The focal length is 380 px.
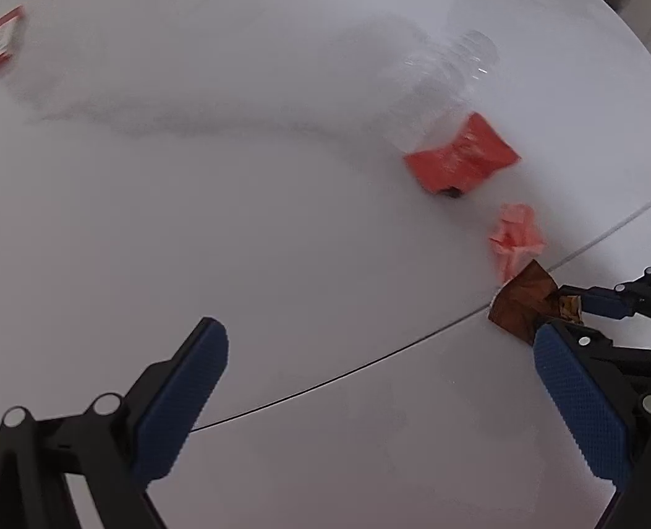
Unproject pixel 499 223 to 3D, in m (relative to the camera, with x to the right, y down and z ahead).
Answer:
(0.123, -0.028, 0.249)

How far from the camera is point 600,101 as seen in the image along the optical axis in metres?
0.325

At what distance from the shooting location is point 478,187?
274 millimetres

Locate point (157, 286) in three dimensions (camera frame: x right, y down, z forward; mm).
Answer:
(-113, 17, 238)

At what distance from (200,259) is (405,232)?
14.1 cm

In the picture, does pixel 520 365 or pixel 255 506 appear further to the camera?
pixel 520 365

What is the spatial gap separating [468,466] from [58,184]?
0.371 m

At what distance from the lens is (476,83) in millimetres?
315

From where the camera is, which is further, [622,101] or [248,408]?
[622,101]

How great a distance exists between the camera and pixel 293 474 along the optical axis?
8.01 inches

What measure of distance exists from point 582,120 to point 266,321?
36.3 centimetres

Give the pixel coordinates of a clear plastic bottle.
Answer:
(437, 85)

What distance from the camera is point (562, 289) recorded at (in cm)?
22.9

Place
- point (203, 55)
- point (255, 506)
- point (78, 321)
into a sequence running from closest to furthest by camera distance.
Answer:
point (255, 506) < point (78, 321) < point (203, 55)

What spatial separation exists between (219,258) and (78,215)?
0.129 meters

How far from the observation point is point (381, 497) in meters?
0.200

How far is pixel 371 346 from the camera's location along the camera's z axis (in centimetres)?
23.1

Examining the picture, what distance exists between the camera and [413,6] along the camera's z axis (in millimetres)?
356

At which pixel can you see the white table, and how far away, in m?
(201, 204), 0.259 m
